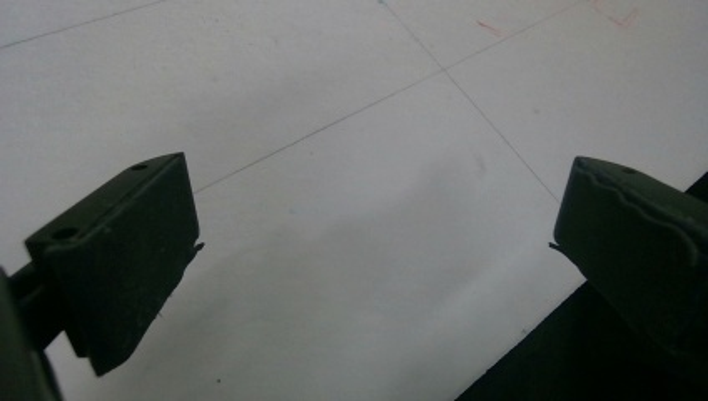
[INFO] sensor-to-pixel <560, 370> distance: 12.4 cm.
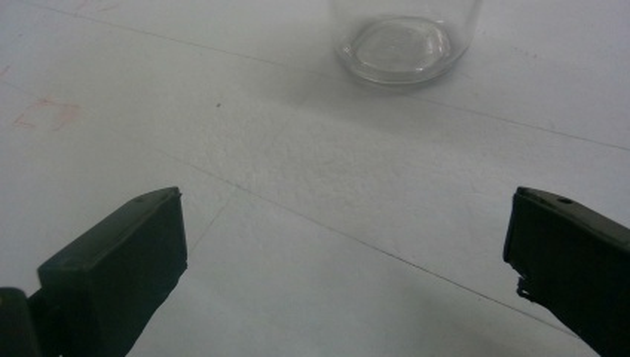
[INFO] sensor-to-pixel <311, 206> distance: 15.7 cm.
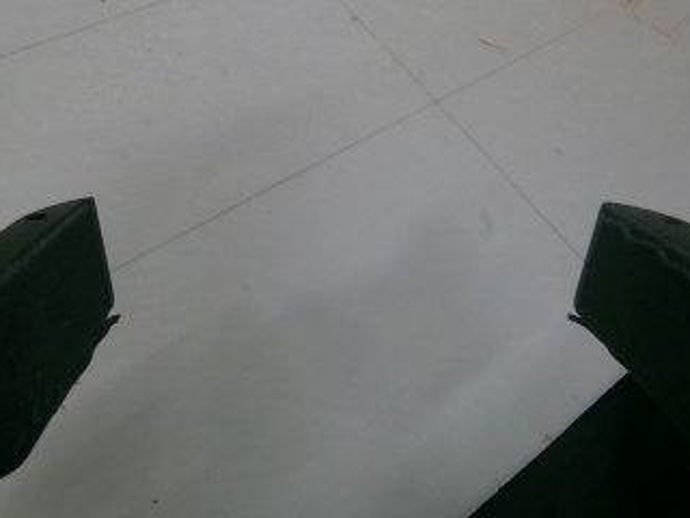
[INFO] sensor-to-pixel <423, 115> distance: 17.4 cm.
